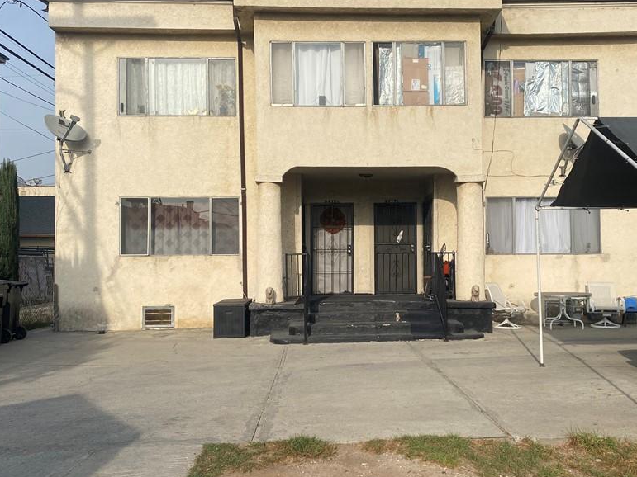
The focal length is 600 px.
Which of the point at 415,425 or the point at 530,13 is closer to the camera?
the point at 415,425

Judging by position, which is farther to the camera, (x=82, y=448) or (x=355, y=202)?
(x=355, y=202)

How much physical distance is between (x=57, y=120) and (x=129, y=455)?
353 inches

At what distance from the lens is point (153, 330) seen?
40.4 feet

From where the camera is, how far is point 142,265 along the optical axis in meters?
12.5

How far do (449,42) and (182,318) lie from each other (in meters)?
7.53

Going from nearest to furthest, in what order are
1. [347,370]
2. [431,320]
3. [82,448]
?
1. [82,448]
2. [347,370]
3. [431,320]

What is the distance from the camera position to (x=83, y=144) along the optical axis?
12.5 m

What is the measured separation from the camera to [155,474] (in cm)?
448

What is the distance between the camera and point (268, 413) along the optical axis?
6059 millimetres

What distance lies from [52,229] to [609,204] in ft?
97.1

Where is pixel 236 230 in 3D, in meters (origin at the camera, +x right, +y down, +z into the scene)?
(-1.68, -0.16, 12.51)

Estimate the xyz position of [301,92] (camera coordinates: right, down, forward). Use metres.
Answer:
(-0.32, -2.70, 11.28)

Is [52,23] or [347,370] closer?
[347,370]

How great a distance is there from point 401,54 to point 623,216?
5.69 meters

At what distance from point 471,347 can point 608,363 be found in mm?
2160

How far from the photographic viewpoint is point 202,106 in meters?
12.6

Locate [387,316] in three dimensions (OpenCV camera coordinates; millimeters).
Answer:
(1237, 1407, 10816)

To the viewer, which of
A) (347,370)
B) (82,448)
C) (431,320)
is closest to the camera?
(82,448)

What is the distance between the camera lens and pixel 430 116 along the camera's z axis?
438 inches

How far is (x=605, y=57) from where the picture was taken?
486 inches

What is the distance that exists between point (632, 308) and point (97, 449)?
10.6 metres

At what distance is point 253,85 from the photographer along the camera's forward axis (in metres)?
12.5
